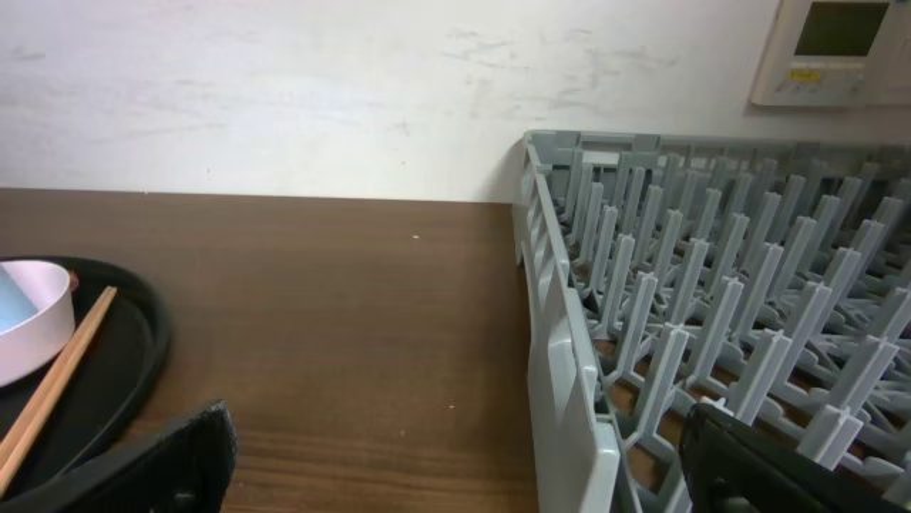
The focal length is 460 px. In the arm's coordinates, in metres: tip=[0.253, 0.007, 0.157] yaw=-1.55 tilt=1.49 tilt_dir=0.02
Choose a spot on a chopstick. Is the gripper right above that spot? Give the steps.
Chopstick: pixel (77, 346)
Where the gripper would land: below the picture
Gap right in the picture ≈ -0.273 m
Gap up in the picture ≈ 0.193 m
Picture right, in the arm's axes = (cos(yaw), sin(yaw)) = (cos(-1.55), sin(-1.55)) = (0.021, -1.000)
Picture up, in the arm's axes = (-sin(yaw), cos(yaw)) = (1.000, 0.021)
Move = gap right × picture right + gap up × picture up = -0.273 × (0.021, -1.000) + 0.193 × (1.000, 0.021) = (0.187, 0.277) m
Goal = tip + move = (0.253, 0.007) + (0.187, 0.277) = (0.440, 0.284) m
Length of the move = √(0.187² + 0.277²) = 0.334 m
Lined up (within 0.02 m)? 0.334 ≥ 0.02, so no
